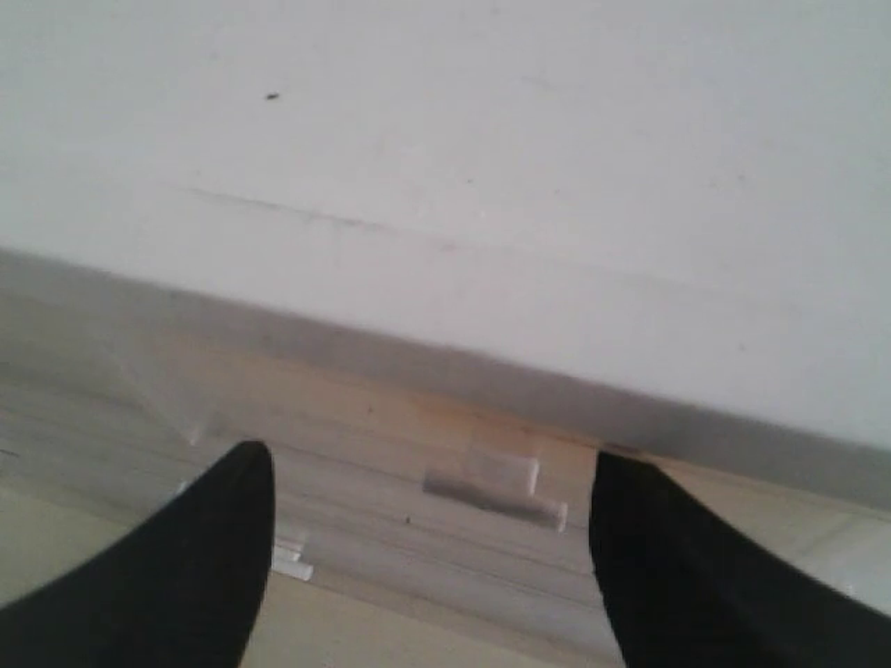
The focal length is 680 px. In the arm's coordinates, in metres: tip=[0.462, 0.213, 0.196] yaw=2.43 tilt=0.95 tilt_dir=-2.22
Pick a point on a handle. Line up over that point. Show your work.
Handle: pixel (492, 491)
Where the gripper would land: (475, 654)
Error right in the image ≈ 0.009 m
Error up in the image ≈ 0.006 m
Image right, in the arm's axes = (cos(yaw), sin(yaw)) = (cos(2.43), sin(2.43)) = (-0.757, 0.653)
Image up, in the arm's axes = (-sin(yaw), cos(yaw)) = (-0.653, -0.757)
Move = error right · image right + error up · image up = 0.009 · (-0.757, 0.653) + 0.006 · (-0.653, -0.757) = (-0.011, 0.001) m
Target = tip + move = (0.462, 0.213) + (-0.011, 0.001) = (0.451, 0.214) m
Length of the move = √((-0.011)² + 0.001²) = 0.011 m
Lined up before the move (within 0.02 m)? 0.011 < 0.02, so yes
